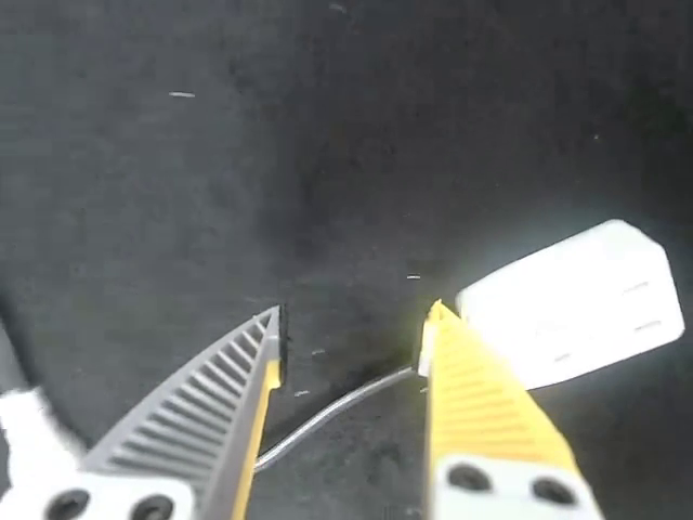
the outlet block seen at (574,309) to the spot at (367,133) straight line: 7 centimetres
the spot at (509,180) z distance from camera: 13 centimetres
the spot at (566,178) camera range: 13 centimetres
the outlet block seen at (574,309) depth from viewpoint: 12 centimetres
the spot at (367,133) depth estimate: 13 centimetres
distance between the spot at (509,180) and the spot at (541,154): 1 centimetre
